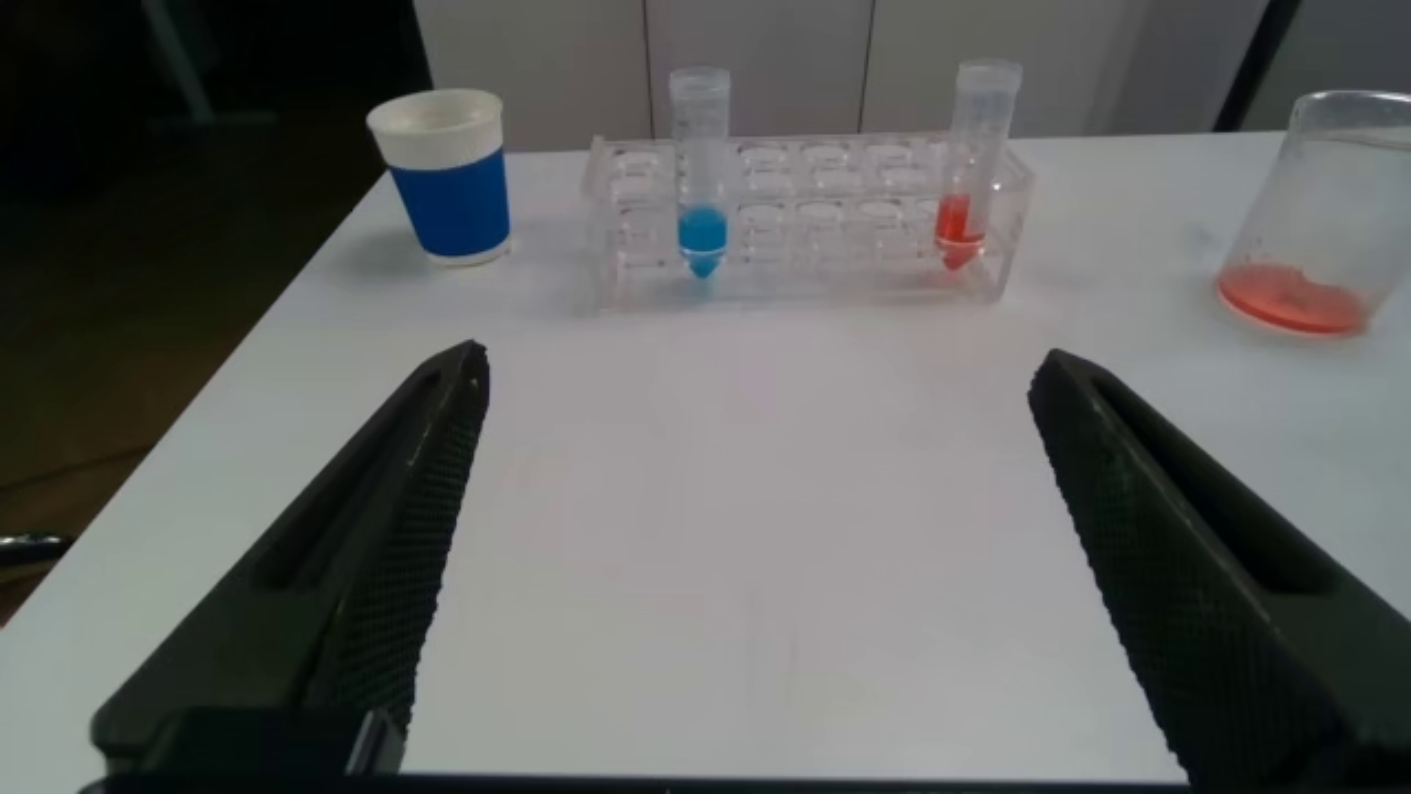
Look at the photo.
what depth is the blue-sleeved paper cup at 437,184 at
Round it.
17 inches
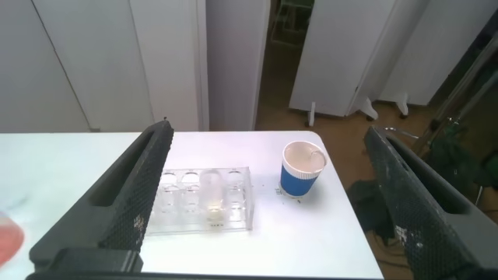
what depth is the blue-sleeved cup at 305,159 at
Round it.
18 inches
